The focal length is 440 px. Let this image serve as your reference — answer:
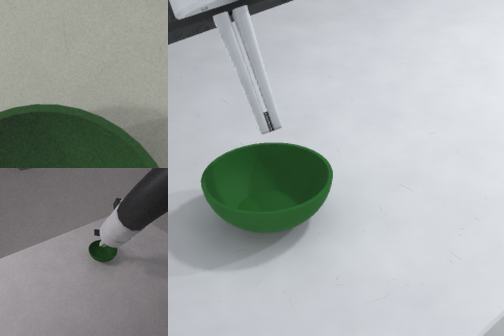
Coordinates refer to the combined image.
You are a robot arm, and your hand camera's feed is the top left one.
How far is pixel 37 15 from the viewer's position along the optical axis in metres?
0.225

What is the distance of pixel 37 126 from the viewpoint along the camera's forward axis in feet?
0.580

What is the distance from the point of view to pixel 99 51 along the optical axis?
0.214m

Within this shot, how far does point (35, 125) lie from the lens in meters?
0.176

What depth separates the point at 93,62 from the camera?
21.2cm

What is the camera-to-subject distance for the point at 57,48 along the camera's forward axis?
0.217 m

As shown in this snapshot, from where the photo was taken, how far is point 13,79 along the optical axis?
0.698 feet
